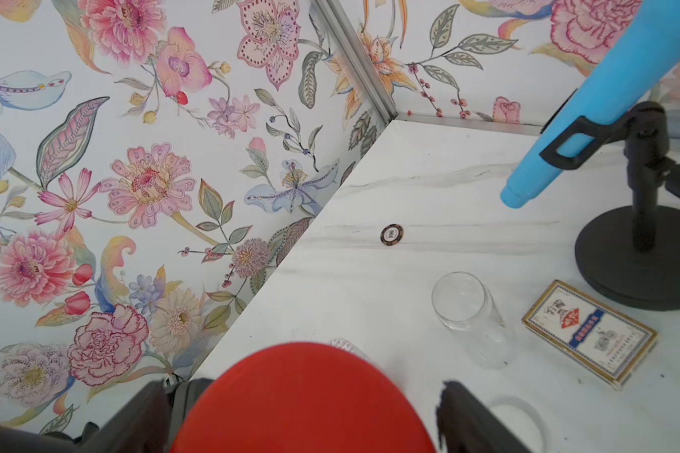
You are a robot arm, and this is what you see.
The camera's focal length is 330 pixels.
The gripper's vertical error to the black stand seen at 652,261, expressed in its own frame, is 10.0 centimeters down.
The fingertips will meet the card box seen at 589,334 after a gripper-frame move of 28.3 centimeters to the right, 15.9 centimeters down and 18.8 centimeters forward.
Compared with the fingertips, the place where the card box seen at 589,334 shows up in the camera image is higher.
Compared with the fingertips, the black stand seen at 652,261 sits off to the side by 34.8 centimeters to the right.
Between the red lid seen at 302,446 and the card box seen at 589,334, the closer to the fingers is the red lid.
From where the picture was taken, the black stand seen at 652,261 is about 33.5 centimeters away.
